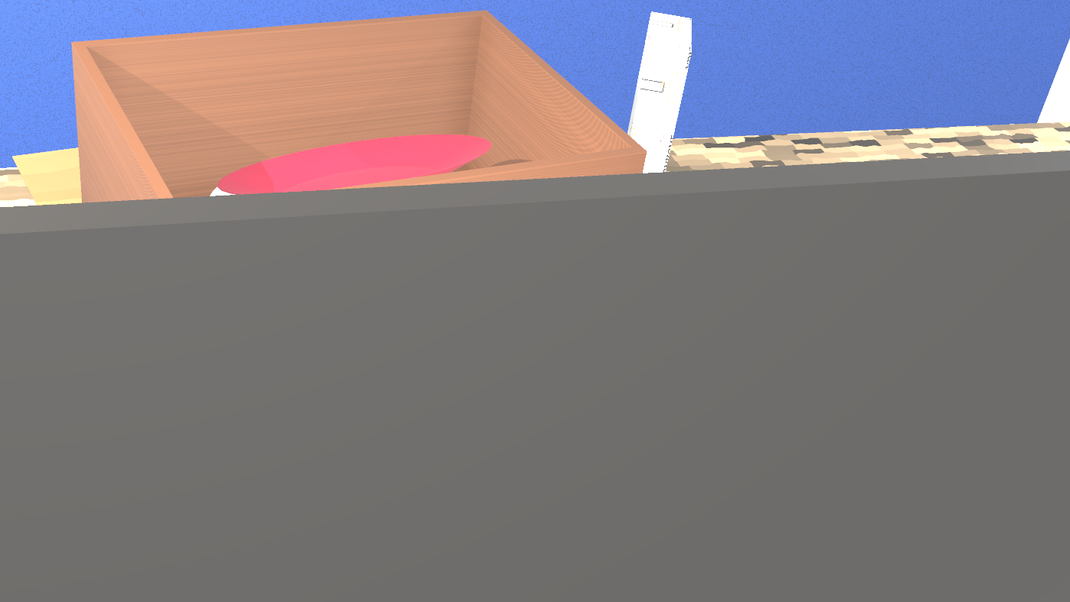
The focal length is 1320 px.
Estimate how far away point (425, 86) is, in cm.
131.6
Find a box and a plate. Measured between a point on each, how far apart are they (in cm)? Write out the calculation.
Box: pixel (660, 87), depth ~ 129.0 cm
Plate: pixel (357, 163), depth ~ 124.6 cm
Offset in the image plane ~ 30.2 cm
Depth offset = 129.0 - 124.6 = 4.4 cm
Total distance = sqrt(offset in the image plane**2 + depth offset**2) = sqrt(30.2**2 + 4.4**2) = 30.5 cm
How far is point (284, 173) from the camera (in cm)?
122.1
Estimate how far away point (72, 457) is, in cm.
57.3
